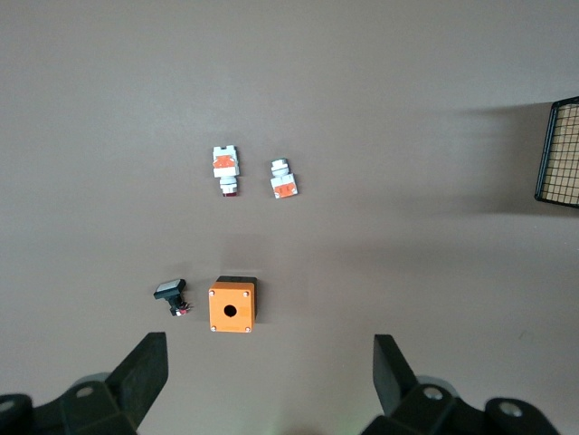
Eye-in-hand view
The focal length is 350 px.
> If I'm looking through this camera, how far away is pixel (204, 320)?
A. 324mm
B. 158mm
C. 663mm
C.
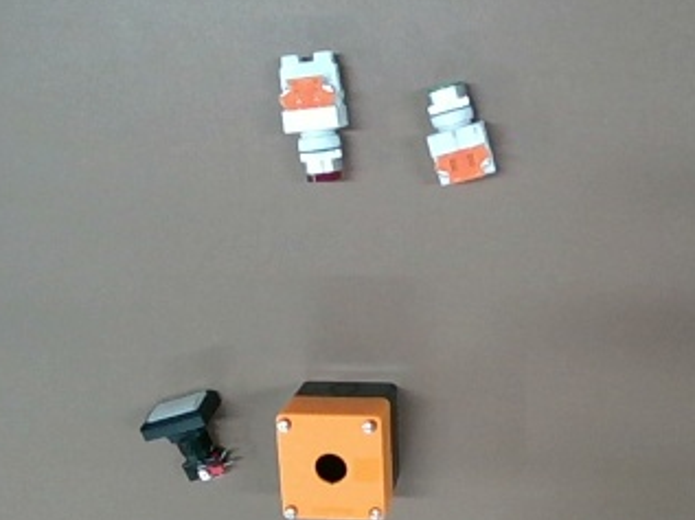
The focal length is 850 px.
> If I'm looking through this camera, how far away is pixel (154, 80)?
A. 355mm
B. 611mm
B.
